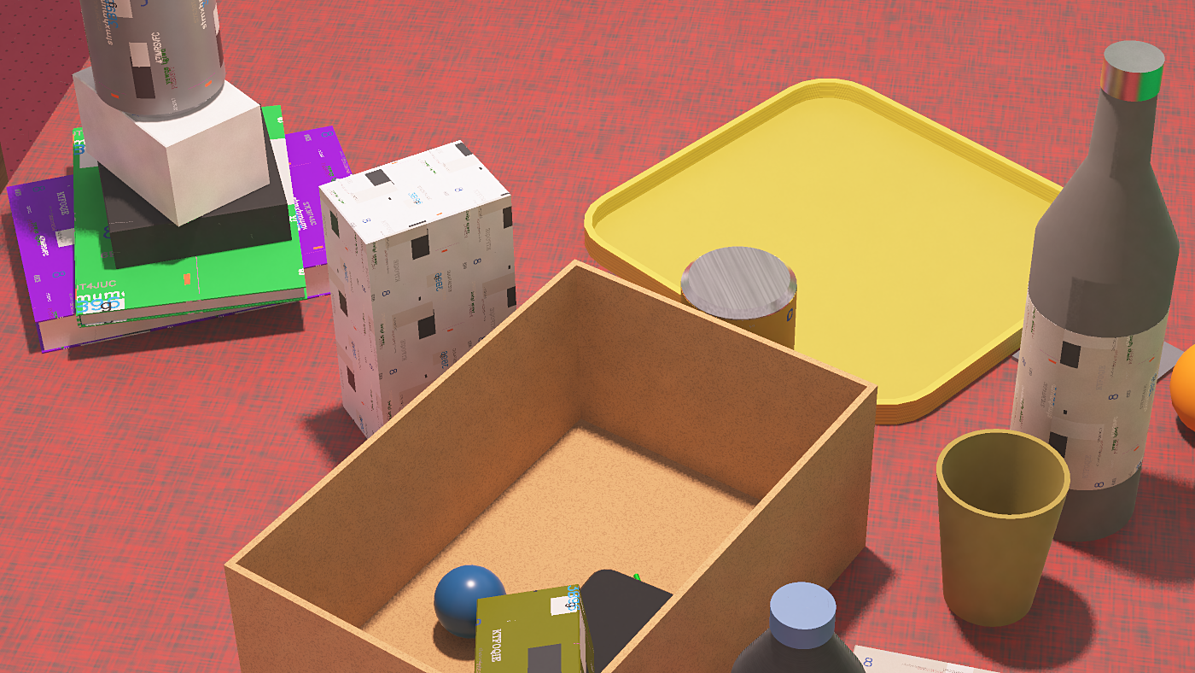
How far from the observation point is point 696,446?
4.535 ft

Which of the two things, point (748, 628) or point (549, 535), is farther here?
point (549, 535)

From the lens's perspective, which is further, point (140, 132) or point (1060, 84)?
point (1060, 84)

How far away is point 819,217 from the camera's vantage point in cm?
158.6

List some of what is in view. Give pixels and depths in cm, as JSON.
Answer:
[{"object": "ball", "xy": [464, 597], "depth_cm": 126.8}]

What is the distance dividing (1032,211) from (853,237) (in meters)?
0.125

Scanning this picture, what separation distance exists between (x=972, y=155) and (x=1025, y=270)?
123 mm

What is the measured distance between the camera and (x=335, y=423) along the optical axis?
4.714 feet

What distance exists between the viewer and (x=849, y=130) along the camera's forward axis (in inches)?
65.56

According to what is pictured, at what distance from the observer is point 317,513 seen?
4.008 feet

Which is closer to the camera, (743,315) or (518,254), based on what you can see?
(743,315)

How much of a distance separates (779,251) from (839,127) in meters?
0.152

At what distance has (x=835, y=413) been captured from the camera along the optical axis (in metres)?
1.298

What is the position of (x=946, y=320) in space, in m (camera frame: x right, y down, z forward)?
(0.221, -0.010, 1.499)

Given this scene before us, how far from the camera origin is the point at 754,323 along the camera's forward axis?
1.323m

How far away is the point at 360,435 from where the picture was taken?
1428mm

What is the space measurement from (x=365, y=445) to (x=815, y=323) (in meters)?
0.372

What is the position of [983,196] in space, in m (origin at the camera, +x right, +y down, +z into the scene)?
(0.261, -0.094, 1.601)
